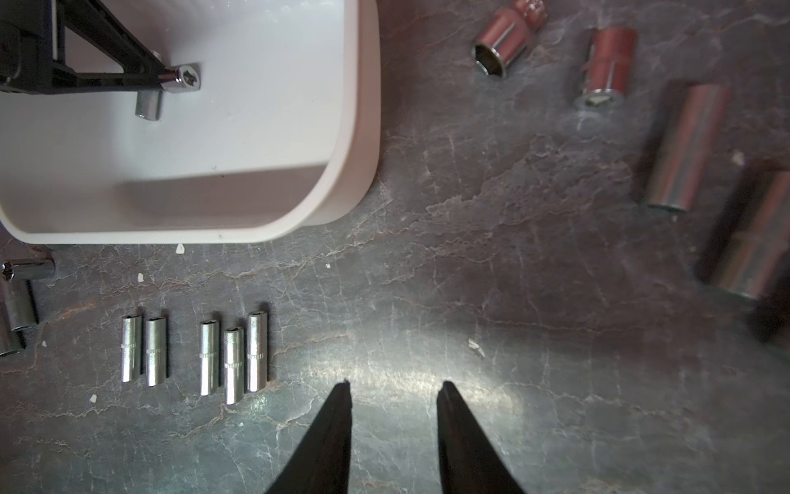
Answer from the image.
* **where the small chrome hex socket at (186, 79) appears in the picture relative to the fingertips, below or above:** above
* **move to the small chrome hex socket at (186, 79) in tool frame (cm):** 15 to the left, 10 up, 16 forward
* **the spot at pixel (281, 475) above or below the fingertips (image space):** below
